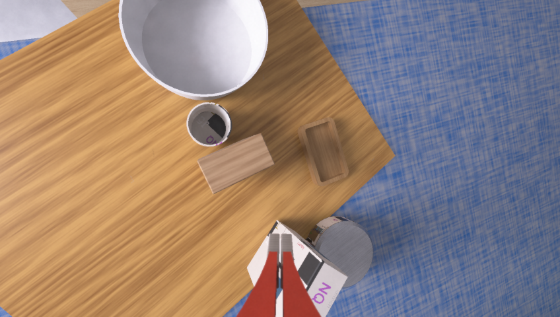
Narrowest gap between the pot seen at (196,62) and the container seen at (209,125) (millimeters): 5
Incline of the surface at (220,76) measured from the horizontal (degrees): 0
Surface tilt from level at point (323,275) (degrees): 0
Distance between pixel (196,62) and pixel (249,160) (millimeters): 151
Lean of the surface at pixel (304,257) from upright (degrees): 0
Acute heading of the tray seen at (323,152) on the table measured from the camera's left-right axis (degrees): 71
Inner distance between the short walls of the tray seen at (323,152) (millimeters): 71
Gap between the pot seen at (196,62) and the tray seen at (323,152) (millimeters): 87
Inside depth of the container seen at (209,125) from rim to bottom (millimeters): 43
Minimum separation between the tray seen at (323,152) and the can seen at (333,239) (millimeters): 44
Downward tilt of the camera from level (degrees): 73
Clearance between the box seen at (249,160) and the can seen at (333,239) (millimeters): 118
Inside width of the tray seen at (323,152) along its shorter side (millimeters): 37
